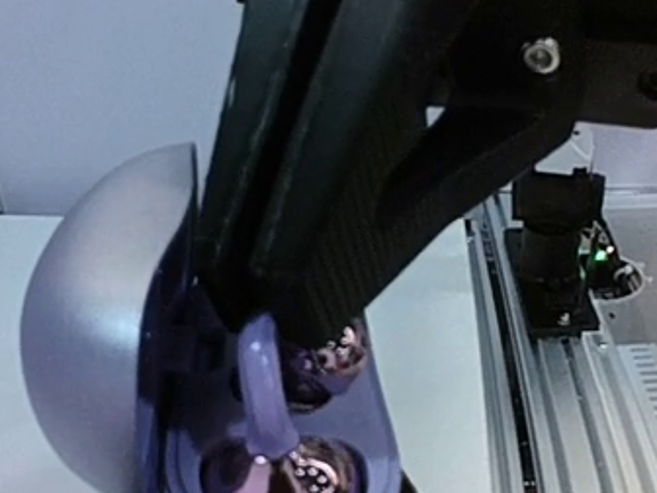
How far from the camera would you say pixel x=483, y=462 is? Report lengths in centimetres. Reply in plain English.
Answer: Seen from the camera, pixel x=483, y=462 lies at a depth of 46.7 cm.
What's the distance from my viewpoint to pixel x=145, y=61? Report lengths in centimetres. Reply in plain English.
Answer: Pixel x=145, y=61 appears at a camera distance of 81.8 cm.
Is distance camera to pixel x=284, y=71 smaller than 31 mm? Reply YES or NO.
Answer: NO.
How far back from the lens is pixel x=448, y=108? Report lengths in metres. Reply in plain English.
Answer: Pixel x=448, y=108 is at a depth of 0.111 m.
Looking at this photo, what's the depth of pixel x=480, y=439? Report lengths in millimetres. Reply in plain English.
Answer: The z-distance from the camera to pixel x=480, y=439 is 489 mm.
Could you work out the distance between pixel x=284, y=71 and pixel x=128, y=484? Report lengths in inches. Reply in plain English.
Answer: A straight line from pixel x=284, y=71 to pixel x=128, y=484 would be 2.0 in long.
